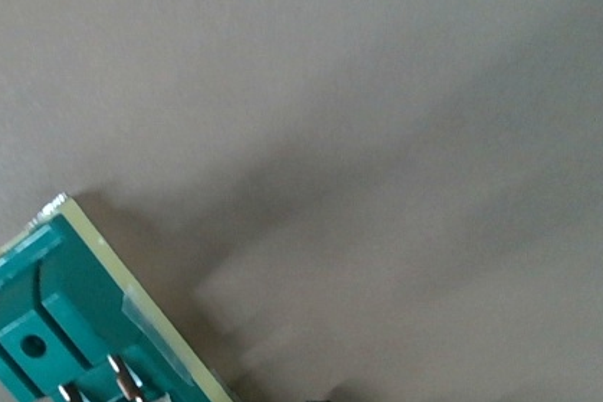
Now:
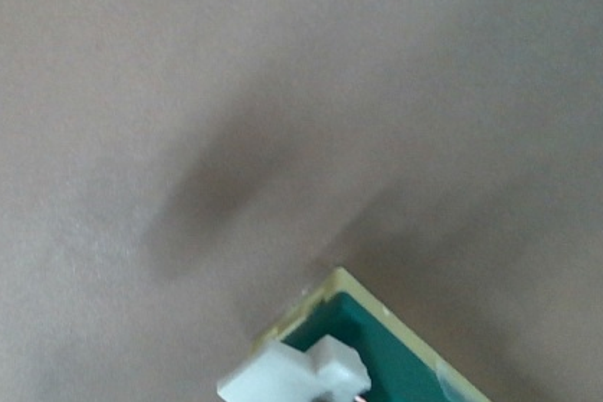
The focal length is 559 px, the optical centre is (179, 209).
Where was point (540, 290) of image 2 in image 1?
[220, 242]
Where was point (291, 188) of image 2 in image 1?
[40, 124]
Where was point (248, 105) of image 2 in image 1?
[12, 46]
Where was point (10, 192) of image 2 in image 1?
out of view
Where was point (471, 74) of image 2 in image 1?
[184, 56]
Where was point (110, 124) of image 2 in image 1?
out of view
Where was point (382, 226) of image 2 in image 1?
[108, 170]
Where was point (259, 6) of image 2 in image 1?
out of view
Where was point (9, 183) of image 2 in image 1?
out of view
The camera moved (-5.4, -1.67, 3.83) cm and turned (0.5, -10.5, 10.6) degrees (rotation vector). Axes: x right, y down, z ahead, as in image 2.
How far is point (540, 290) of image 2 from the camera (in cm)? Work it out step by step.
Same point in image 1: (220, 242)
Lens distortion: small
Corrected for the turn = (220, 242) rotated by (-0.5, 10.5, -10.6) degrees = (331, 230)
Parallax in x = 331 - 540 = -209 px
Pixels from centre = 331 - 179 = 152 px
Depth = (focal length * move right - pixels from centre * move ahead) / parallax = (559 * (-5.4) - 152 * 3.83) / (-209) = (-3018.6 - 582.16) / (-209) = -3600.76 / (-209) = 17.2 cm
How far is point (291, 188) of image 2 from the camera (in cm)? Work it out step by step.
Same point in image 1: (40, 124)
Lens distortion: small
Corrected for the turn = (40, 124) rotated by (-0.5, 10.5, -10.6) degrees = (132, 148)
Parallax in x = 132 - 291 = -159 px
Pixels from centre = 132 - 179 = -47 px
Depth = (focal length * move right - pixels from centre * move ahead) / parallax = (559 * (-5.4) - (-47) * 3.83) / (-159) = (-3018.6 - (-180.01)) / (-159) = -2838.59 / (-159) = 17.9 cm
